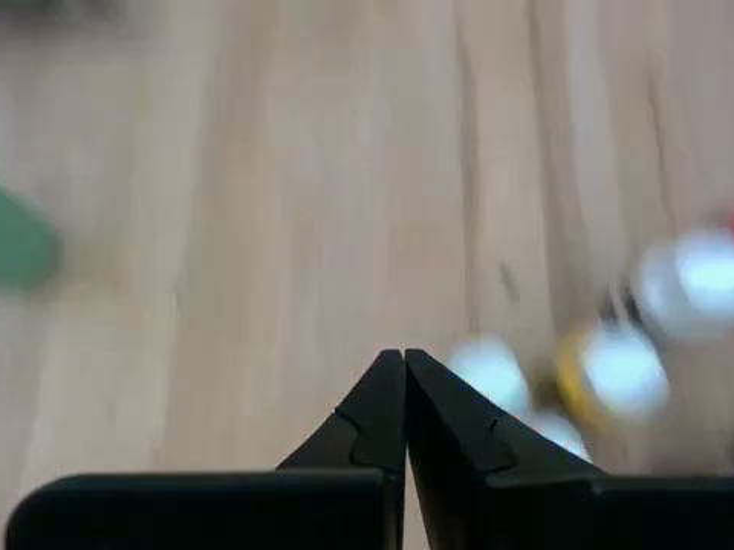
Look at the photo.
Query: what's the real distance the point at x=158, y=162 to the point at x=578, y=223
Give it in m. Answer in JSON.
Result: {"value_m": 0.288}
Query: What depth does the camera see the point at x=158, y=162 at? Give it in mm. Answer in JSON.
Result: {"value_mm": 354}
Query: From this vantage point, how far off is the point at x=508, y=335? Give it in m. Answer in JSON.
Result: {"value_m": 0.289}
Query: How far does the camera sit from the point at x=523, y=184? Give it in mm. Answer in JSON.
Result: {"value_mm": 315}
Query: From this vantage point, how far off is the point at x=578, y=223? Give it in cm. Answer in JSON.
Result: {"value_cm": 30.3}
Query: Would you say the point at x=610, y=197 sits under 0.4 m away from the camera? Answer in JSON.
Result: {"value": true}
